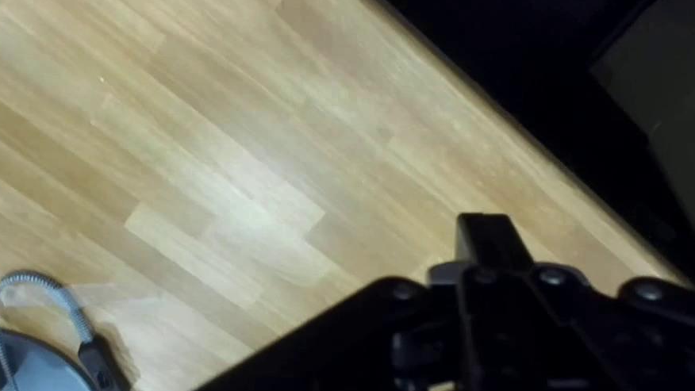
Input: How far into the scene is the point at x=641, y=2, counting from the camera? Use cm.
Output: 96.8cm
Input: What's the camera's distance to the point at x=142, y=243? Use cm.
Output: 41.9cm
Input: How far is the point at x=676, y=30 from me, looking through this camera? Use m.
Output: 0.765m
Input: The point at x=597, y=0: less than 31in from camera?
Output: no
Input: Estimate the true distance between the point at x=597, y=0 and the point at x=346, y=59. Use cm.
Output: 86.0cm
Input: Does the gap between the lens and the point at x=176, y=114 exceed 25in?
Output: no
